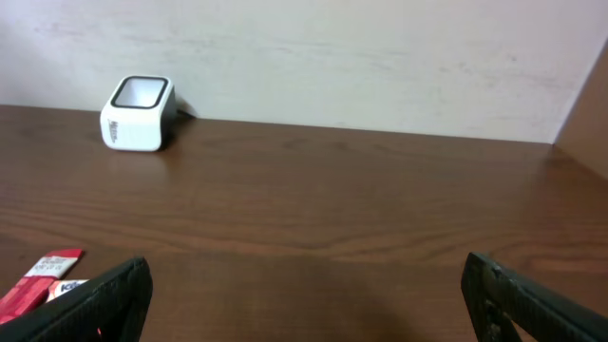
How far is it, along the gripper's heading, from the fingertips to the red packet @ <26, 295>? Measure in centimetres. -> About 11.0cm along the axis.
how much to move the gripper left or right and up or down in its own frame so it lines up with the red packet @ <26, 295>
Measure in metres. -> Move 0.224m left and 0.125m down.
